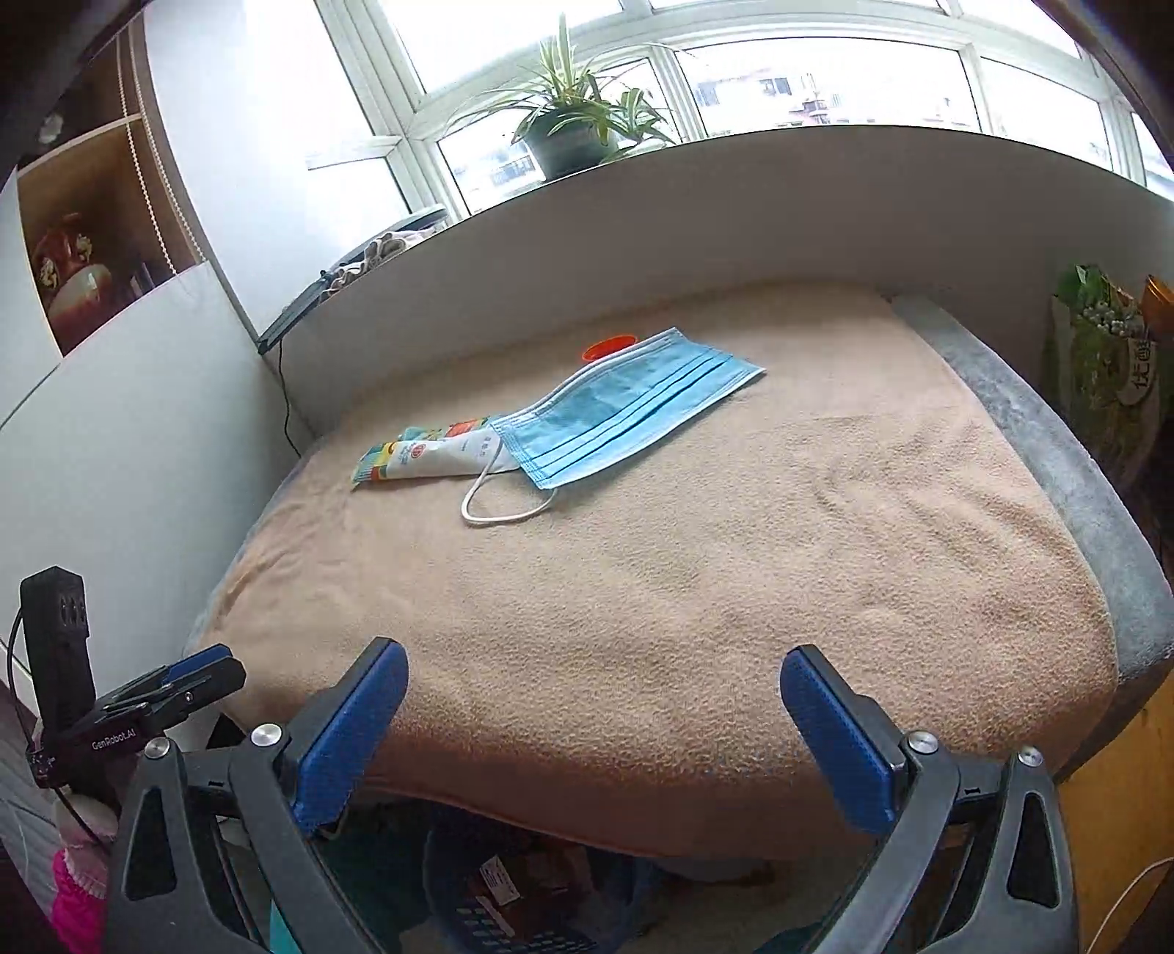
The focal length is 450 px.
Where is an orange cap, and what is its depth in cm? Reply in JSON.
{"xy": [609, 346], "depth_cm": 34.4}
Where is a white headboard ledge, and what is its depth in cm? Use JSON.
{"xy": [733, 190], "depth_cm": 33.3}
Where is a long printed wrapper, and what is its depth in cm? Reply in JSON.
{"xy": [432, 454], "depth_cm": 32.3}
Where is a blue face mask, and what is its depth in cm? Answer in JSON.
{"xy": [630, 406], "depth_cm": 29.4}
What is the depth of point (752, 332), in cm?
32.9
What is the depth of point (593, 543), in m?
0.22
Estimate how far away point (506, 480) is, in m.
0.29
